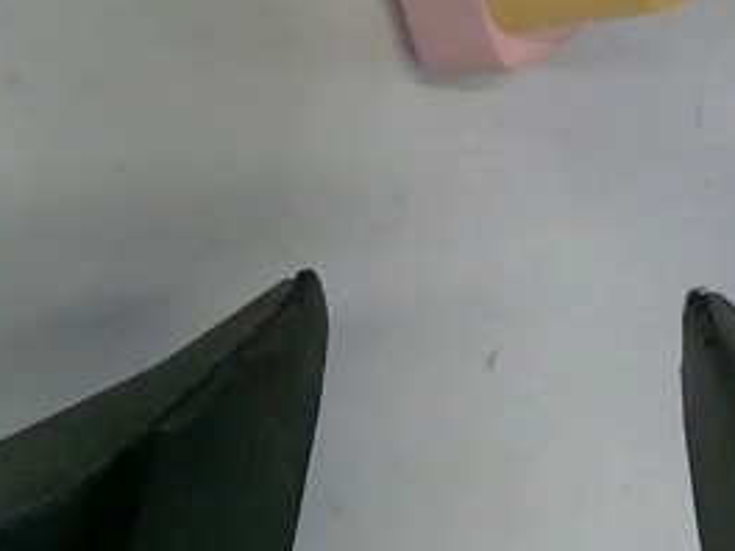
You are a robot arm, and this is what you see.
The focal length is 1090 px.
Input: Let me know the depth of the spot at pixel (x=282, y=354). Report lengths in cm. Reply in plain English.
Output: The distance between the lens and the spot at pixel (x=282, y=354) is 12.9 cm.
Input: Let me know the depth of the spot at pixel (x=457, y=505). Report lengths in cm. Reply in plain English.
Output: The distance between the lens and the spot at pixel (x=457, y=505) is 31.3 cm.
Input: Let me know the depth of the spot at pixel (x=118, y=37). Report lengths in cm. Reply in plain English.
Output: The distance between the lens and the spot at pixel (x=118, y=37) is 24.6 cm.
